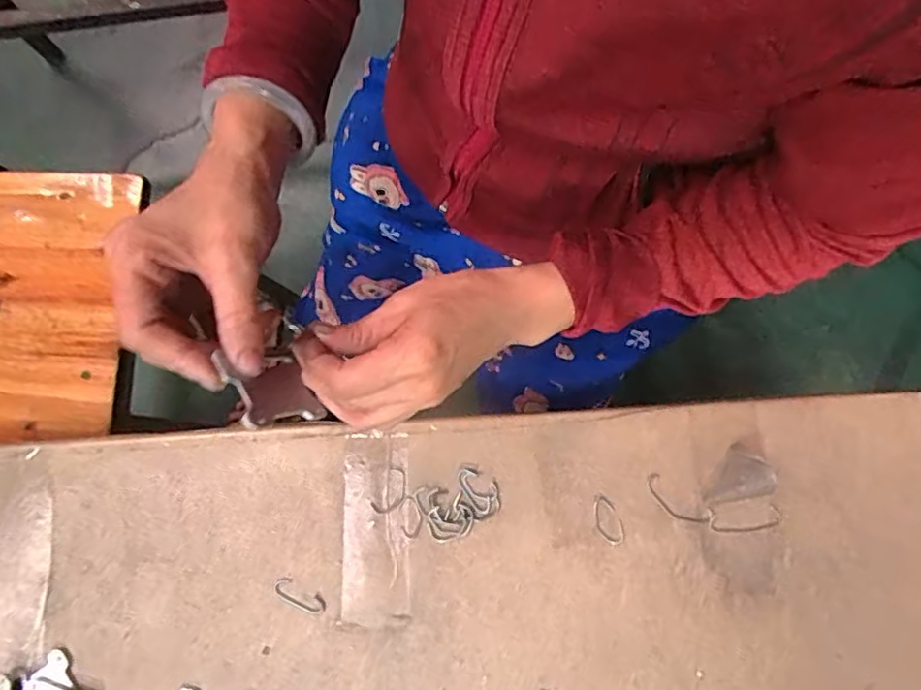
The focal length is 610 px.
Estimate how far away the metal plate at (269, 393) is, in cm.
29.6
